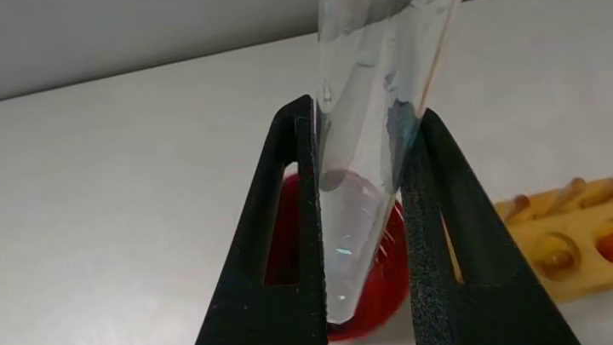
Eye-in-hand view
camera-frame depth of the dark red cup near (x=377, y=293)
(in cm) 27.5
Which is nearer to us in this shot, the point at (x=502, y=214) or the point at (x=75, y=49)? point at (x=502, y=214)
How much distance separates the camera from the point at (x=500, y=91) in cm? 37.3
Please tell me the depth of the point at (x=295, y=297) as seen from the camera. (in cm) 8.1
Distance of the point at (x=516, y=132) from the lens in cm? 36.3
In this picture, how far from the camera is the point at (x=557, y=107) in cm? 36.5
